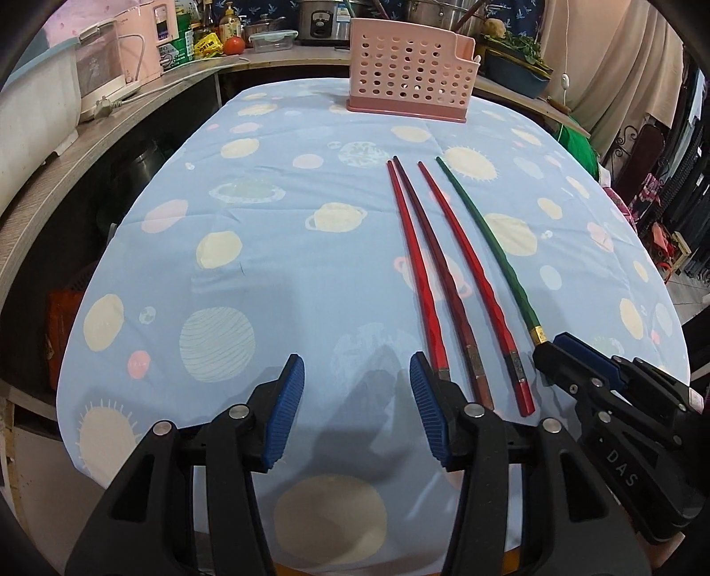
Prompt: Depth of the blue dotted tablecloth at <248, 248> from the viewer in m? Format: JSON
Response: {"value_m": 0.176}

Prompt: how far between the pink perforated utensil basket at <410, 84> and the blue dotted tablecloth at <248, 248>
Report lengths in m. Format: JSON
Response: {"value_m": 0.318}

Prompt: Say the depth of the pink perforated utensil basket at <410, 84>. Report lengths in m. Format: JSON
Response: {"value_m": 0.296}

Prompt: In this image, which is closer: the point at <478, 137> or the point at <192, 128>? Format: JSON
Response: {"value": "point at <478, 137>"}

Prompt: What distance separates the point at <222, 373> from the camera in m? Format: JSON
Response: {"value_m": 0.129}

